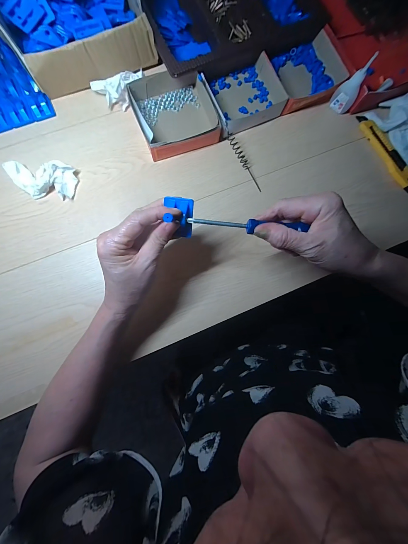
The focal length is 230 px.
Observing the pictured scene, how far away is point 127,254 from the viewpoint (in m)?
0.26

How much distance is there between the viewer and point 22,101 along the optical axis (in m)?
0.38

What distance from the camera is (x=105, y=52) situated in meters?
0.36

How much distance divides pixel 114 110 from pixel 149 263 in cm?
30.9

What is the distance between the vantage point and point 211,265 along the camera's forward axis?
1.221 feet

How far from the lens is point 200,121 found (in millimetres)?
403

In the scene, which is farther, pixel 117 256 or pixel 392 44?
pixel 392 44

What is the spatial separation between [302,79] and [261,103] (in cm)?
9.3

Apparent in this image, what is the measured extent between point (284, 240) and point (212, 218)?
0.520ft

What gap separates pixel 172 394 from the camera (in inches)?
24.00

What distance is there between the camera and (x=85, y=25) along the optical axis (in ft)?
1.14

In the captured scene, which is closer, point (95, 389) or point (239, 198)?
point (95, 389)

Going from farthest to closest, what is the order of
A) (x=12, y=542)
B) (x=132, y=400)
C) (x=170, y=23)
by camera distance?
(x=132, y=400)
(x=170, y=23)
(x=12, y=542)

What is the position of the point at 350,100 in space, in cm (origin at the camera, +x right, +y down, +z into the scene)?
(24.5, -28.5, 39.1)

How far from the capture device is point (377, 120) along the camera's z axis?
0.41m

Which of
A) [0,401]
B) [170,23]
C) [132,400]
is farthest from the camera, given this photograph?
[132,400]

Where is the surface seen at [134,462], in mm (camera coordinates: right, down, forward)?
(-89, 245, 301)

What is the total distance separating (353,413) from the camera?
259mm

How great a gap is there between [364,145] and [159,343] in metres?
0.48

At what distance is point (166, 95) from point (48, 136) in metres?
0.21

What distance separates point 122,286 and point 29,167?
286mm

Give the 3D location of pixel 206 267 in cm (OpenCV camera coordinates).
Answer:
(0.4, -0.8, 37.1)

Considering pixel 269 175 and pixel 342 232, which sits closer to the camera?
pixel 342 232
